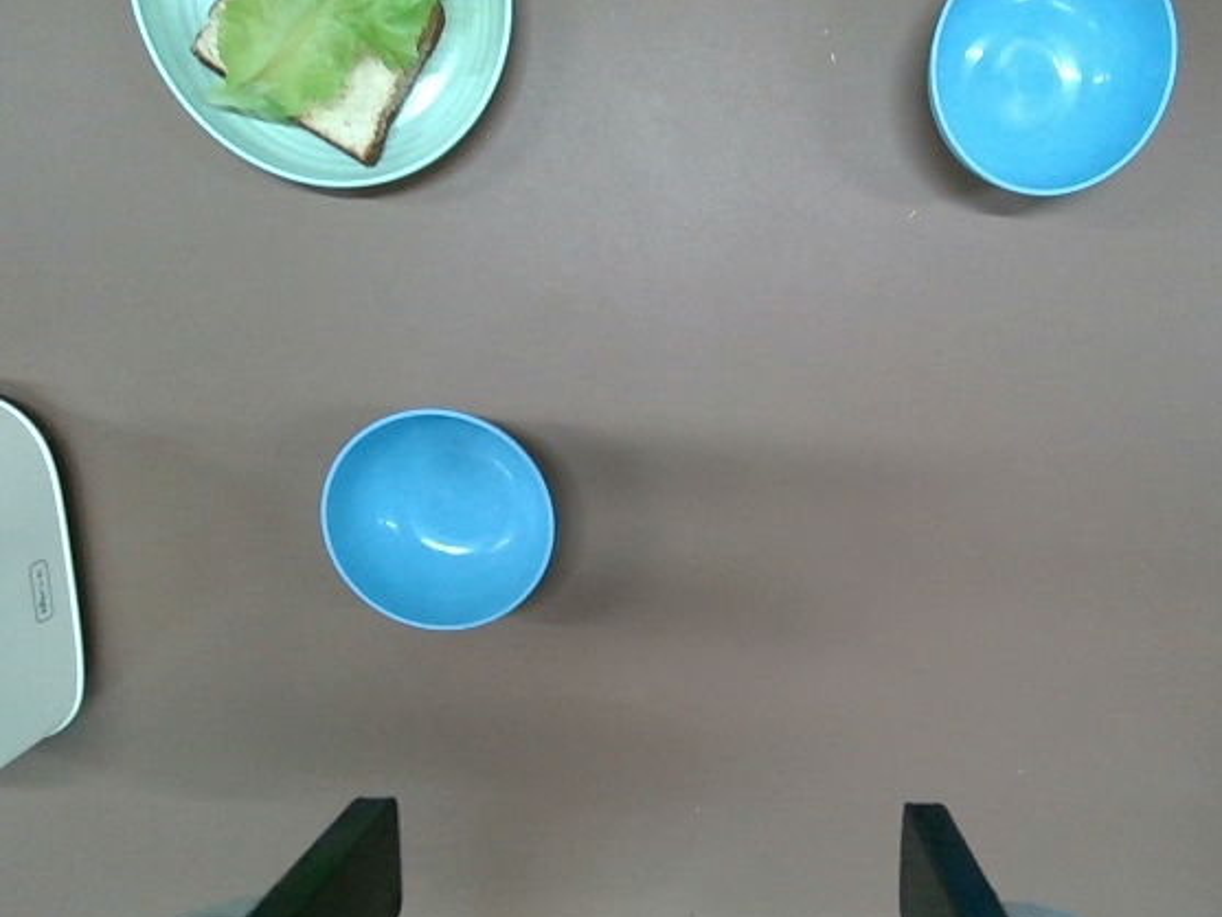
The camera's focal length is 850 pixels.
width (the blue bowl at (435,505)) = 5 in
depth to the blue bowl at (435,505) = 21 in
